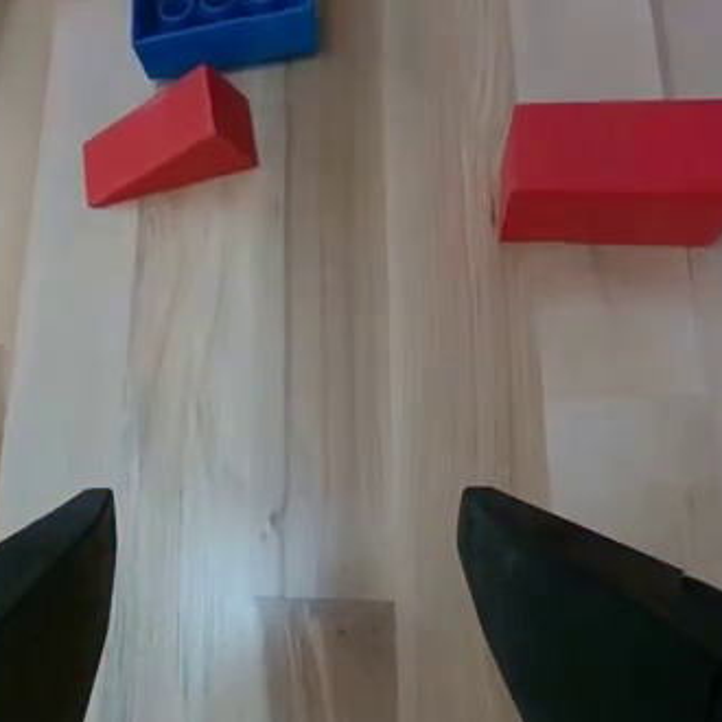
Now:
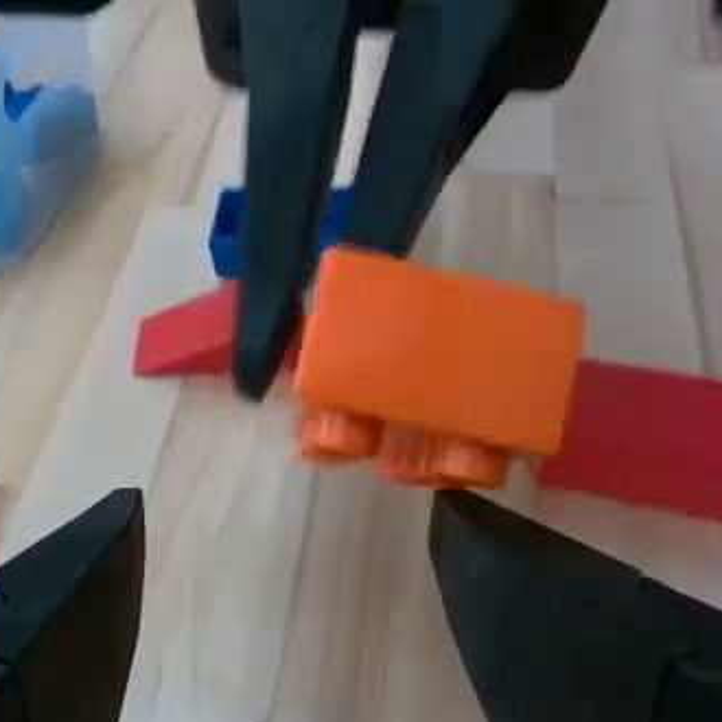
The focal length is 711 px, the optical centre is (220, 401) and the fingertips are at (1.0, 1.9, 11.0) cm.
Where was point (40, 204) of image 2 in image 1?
out of view
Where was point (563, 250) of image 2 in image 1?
out of view
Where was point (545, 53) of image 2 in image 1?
out of view
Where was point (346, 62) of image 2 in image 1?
out of view
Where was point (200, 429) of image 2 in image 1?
[167, 251]
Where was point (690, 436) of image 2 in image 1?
[643, 169]
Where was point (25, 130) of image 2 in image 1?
out of view
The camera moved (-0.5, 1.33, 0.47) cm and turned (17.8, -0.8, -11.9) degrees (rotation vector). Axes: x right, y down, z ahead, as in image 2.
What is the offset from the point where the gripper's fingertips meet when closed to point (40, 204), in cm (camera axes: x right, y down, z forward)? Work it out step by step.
Match in image 1: out of view, so can't triangulate
Depth ≈ 31.7 cm
Right of the camera = (x - centre x) * depth / focal length = (40 - 220) * 31.7 / 711 = -8.0 cm
Down from the camera = (y - centre y) * depth / focal length = (204 - 401) * 31.7 / 711 = -8.8 cm
From the fingertips = (right, down, depth) - fingertips = (-8.0, -8.8, 31.7) - (1.0, 1.9, 11.0) = (-9.0, -10.7, 20.7) cm
Between the fingers? no
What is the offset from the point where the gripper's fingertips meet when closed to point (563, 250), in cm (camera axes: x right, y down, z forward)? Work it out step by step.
Match in image 1: out of view, so can't triangulate
Depth ≈ 27.2 cm
Right of the camera = (x - centre x) * depth / focal length = (563 - 220) * 27.2 / 711 = 13.1 cm
Down from the camera = (y - centre y) * depth / focal length = (250 - 401) * 27.2 / 711 = -5.8 cm
From the fingertips = (right, down, depth) - fingertips = (13.1, -5.8, 27.2) - (1.0, 1.9, 11.0) = (12.1, -7.7, 16.2) cm
Between the fingers? no
